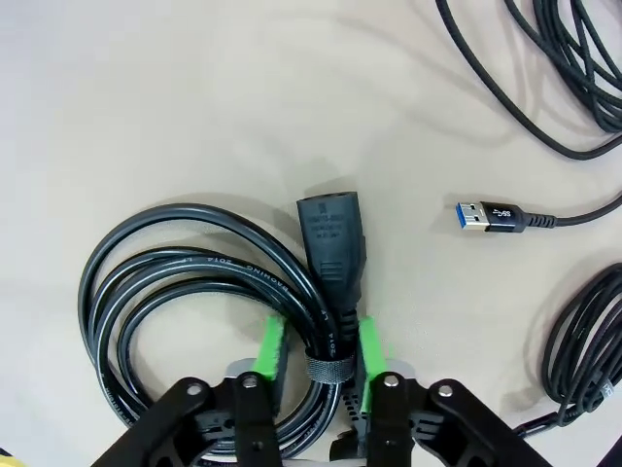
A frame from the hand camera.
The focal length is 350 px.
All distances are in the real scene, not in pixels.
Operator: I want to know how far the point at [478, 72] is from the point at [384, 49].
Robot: ~1.6 inches
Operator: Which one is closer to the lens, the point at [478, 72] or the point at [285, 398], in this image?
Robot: The point at [478, 72]
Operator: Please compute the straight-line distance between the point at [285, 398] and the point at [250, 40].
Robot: ~6.5 inches
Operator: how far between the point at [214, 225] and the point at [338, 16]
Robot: ~4.0 inches
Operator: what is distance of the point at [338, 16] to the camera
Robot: ~4.8 inches
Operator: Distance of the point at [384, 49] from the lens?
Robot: ~5.0 inches
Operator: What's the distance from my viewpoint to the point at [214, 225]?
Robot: ~5.6 inches
